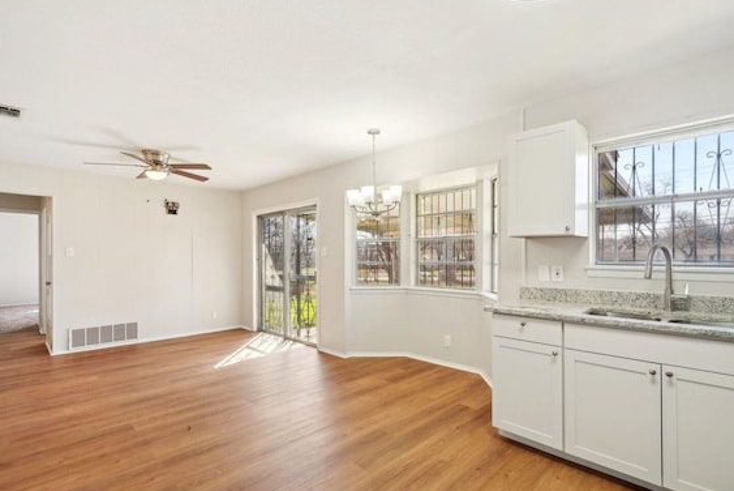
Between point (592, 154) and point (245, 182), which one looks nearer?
point (592, 154)

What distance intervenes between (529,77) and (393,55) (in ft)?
3.40

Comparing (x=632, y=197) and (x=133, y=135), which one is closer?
(x=632, y=197)

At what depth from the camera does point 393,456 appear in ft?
8.13

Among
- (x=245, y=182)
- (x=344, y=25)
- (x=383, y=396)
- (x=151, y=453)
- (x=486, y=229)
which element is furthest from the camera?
(x=245, y=182)

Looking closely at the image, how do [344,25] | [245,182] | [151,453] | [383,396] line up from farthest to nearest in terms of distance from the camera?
1. [245,182]
2. [383,396]
3. [151,453]
4. [344,25]

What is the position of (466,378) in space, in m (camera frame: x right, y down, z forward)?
(1.05, 1.39, 3.92)

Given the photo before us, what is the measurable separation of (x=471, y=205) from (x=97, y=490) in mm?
3911

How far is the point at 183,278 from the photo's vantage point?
252 inches

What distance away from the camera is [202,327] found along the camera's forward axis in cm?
661

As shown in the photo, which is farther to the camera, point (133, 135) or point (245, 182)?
point (245, 182)

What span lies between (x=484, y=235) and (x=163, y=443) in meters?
3.44

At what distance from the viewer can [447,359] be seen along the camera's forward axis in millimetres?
4334

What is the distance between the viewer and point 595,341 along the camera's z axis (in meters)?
2.21

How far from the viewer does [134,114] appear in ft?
10.7

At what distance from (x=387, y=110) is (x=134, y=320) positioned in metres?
5.16

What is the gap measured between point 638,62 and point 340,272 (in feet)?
12.0

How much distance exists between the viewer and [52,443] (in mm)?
2771

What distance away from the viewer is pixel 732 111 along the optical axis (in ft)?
7.22

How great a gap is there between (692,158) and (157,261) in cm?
669

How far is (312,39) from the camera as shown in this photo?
2167mm

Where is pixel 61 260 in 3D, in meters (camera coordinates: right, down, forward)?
(-4.17, 0.20, 5.26)

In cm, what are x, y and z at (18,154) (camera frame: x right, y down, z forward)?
(-414, -108, 459)
